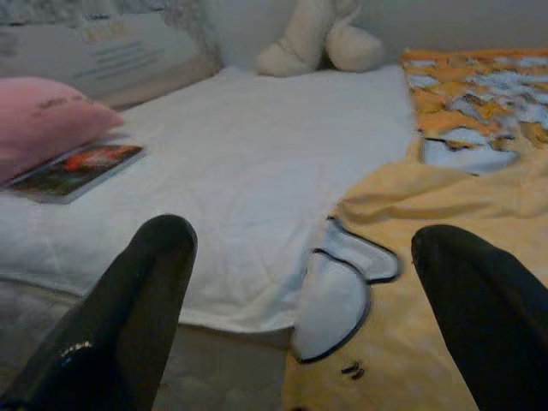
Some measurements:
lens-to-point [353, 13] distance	1.256 m
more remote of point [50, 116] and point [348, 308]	point [50, 116]
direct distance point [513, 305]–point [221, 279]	0.357 m
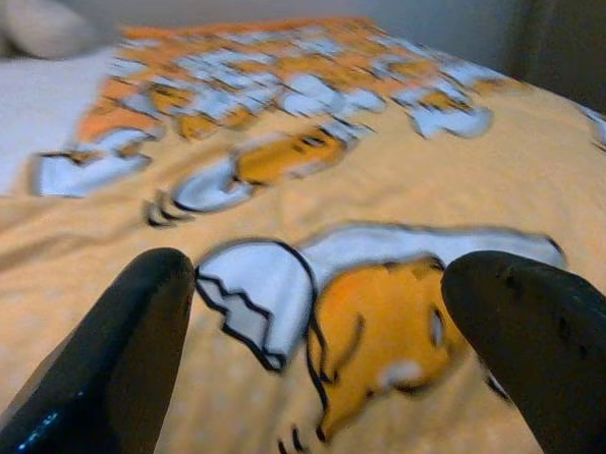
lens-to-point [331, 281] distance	0.361 m
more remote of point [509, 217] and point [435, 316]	point [509, 217]
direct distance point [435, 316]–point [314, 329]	0.105 m
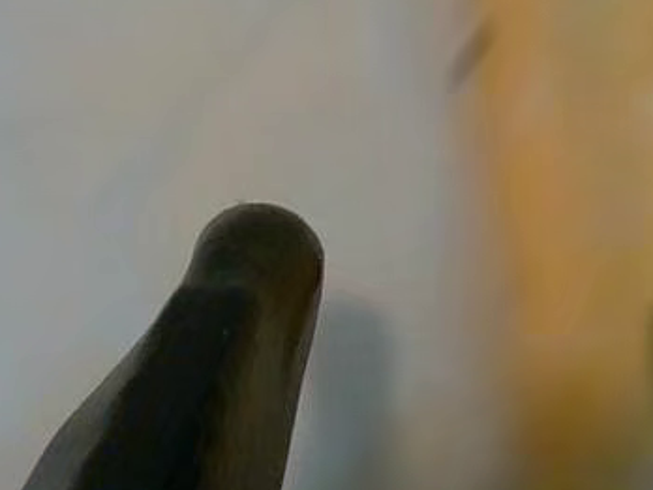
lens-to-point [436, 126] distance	0.161 m
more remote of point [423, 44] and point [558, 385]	point [423, 44]
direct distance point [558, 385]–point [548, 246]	0.025 m
